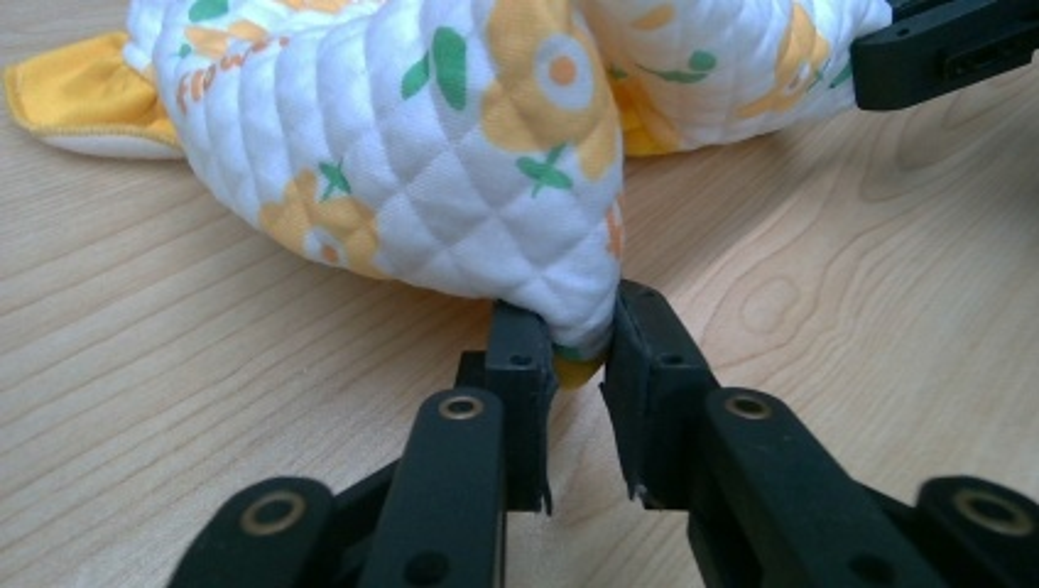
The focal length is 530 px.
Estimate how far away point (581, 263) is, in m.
0.08
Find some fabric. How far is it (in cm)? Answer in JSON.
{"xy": [410, 131], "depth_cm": 7.1}
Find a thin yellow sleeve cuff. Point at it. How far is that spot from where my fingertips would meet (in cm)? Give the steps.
Where the fingertips would meet: pixel (565, 329), depth ≈ 11.4 cm
Thin yellow sleeve cuff: pixel (84, 104), depth ≈ 14.8 cm
Ahead = object depth − fingertip depth = 14.8 − 11.4 = 3.4 cm
Right of the fingertips ≈ -13.2 cm
Down from the fingertips ≈ -6.1 cm
Total distance = √(ahead² + right² + down²) = √(3.4² + (-13.2)² + (-6.1)²) = 14.9 cm
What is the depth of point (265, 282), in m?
0.14
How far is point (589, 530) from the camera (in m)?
0.12
